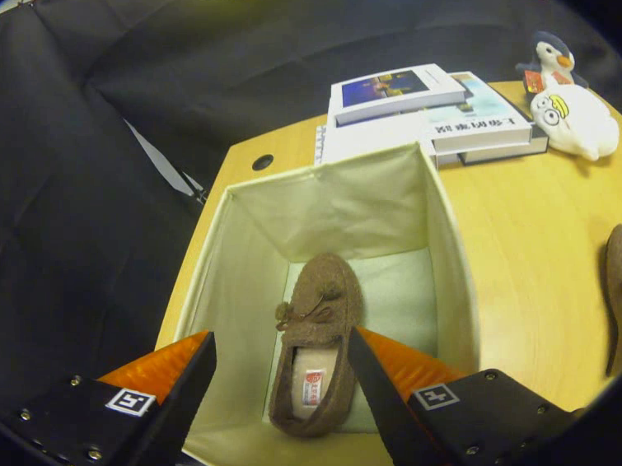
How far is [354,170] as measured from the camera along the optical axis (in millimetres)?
227

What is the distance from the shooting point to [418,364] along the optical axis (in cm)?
10.2

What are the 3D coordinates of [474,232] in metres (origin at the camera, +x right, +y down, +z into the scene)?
(0.209, 0.000, 0.301)

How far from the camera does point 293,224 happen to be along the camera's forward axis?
299 mm

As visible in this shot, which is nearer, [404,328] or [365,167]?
[365,167]

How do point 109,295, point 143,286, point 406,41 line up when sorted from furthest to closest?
1. point 143,286
2. point 109,295
3. point 406,41

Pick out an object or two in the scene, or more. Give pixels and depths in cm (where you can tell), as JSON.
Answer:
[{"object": "light wooden desktop", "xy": [538, 252]}, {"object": "open fabric storage box", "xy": [455, 269], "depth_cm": 15.5}]

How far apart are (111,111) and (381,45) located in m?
0.85

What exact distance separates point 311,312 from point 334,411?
0.13m

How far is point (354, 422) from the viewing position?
213 mm

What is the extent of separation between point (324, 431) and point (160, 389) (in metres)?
0.21

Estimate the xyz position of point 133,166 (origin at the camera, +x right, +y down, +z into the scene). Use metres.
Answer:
(-0.563, -0.247, 0.711)

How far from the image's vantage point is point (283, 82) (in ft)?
2.03

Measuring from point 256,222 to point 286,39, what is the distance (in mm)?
578

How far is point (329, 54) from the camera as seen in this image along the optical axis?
537mm

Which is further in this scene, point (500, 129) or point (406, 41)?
point (406, 41)

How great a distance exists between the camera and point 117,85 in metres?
0.57

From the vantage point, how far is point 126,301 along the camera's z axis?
649 mm
